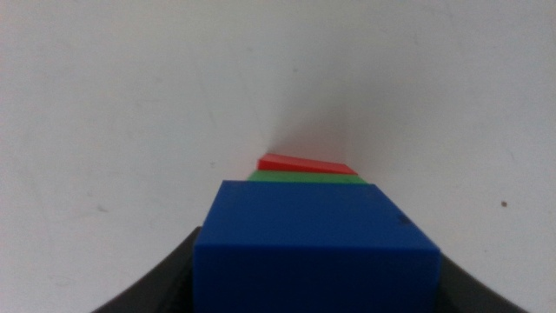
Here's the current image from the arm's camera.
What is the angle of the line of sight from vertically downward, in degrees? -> 2 deg
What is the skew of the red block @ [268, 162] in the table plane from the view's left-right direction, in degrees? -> 4 deg
